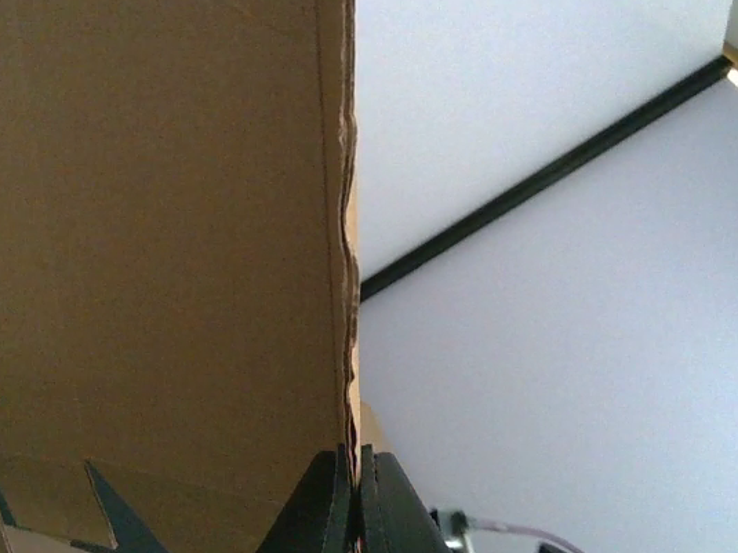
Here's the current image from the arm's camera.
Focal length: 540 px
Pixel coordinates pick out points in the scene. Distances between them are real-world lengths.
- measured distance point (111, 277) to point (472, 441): 831 mm
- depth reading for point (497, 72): 761 mm
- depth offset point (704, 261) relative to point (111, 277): 725 mm
